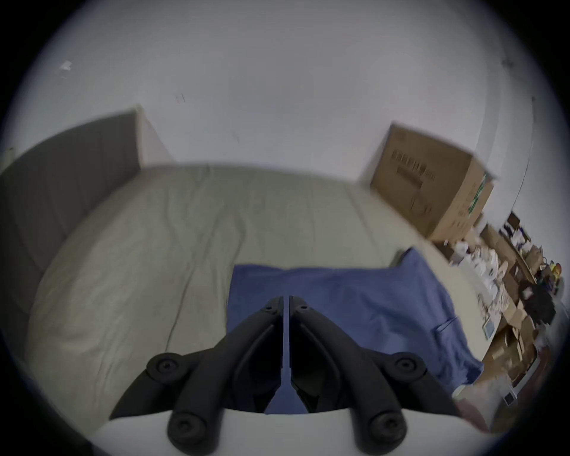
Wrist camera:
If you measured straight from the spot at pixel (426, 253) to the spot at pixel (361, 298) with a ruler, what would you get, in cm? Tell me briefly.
Around 46.9 cm, point to point.
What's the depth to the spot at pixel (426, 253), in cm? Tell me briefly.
54.0 cm or so.
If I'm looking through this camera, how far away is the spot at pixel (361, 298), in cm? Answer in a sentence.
It's roughly 33.3 cm from the lens.
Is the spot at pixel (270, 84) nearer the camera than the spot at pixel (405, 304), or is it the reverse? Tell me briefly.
Going with the spot at pixel (405, 304).
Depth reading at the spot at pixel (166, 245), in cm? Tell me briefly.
Looks like 33.9 cm.
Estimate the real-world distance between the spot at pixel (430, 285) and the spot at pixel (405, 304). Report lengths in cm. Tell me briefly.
About 16.9 cm.
